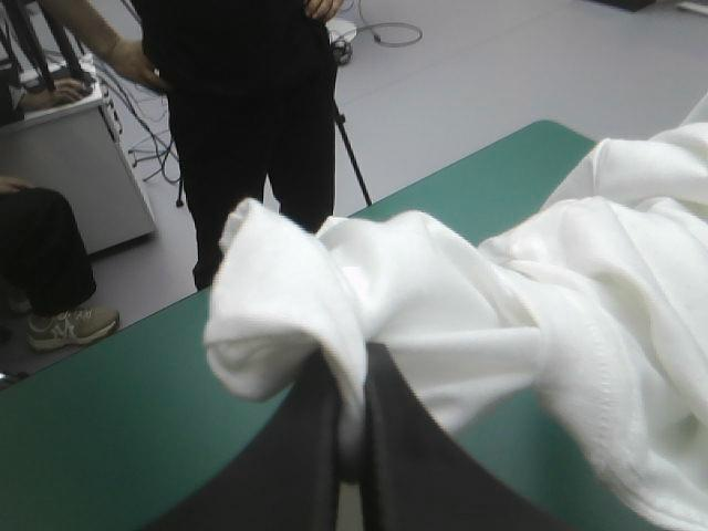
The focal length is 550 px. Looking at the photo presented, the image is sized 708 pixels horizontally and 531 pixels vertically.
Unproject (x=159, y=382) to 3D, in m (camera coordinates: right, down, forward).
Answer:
(-0.243, 0.185, 0.707)

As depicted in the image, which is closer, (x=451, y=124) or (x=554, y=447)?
(x=554, y=447)

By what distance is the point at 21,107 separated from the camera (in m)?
1.75

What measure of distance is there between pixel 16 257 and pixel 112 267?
47.7 cm

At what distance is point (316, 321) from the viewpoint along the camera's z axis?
0.10m

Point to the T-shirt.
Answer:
(443,310)

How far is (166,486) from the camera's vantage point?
603 mm

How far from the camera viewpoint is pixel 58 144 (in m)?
1.82

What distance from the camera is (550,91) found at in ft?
8.48

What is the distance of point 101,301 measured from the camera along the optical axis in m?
1.96

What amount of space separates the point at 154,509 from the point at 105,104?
1.60 m

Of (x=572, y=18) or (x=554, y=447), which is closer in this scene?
(x=554, y=447)

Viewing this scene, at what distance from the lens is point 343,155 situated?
235.4 centimetres

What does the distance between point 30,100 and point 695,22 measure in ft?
10.31

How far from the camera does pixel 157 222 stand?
7.477 feet

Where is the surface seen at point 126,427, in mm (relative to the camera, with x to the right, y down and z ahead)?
(-268, 228, 663)

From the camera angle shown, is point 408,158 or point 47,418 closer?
point 47,418

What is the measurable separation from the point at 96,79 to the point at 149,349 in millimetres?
1516
